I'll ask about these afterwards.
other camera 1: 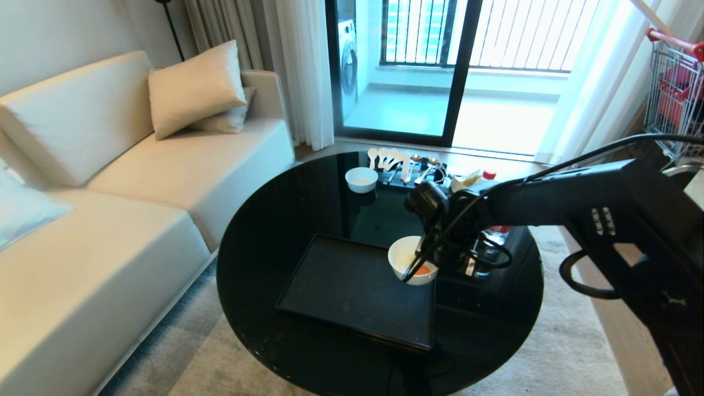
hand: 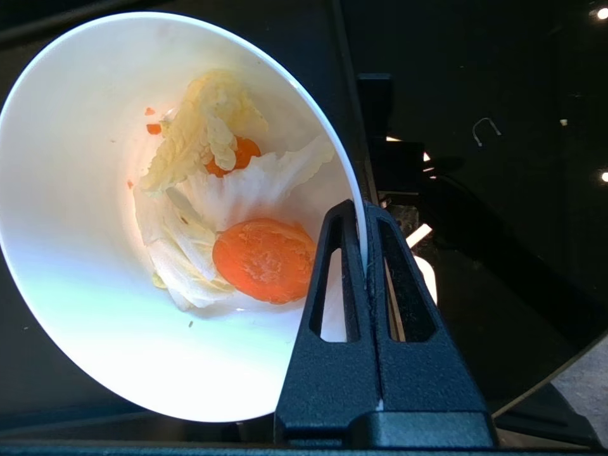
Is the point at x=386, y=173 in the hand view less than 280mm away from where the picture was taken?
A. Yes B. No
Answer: A
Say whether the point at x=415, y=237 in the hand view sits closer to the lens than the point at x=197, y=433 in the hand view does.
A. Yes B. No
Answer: A
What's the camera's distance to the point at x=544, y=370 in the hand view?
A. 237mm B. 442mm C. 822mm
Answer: A
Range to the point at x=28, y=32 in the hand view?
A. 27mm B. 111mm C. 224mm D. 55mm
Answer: C
